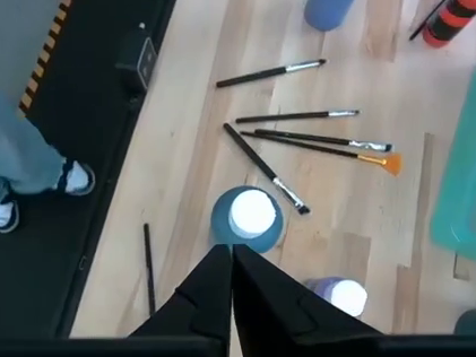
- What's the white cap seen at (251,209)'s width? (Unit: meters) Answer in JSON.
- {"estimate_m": 0.027}
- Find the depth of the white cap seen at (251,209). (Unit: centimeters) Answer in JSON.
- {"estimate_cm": 22.0}
